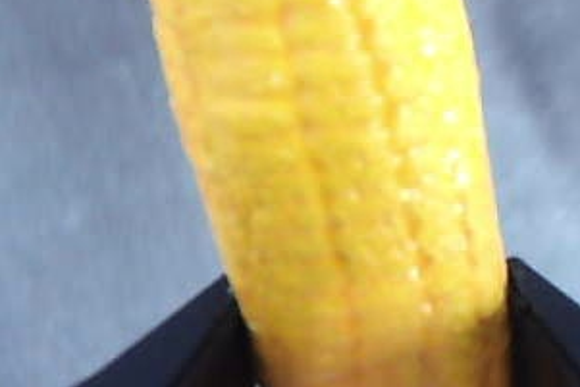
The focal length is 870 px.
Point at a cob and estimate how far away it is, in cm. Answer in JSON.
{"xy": [330, 133], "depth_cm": 15.1}
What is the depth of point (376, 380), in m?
0.162
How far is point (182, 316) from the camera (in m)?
0.171
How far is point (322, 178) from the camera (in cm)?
15.3
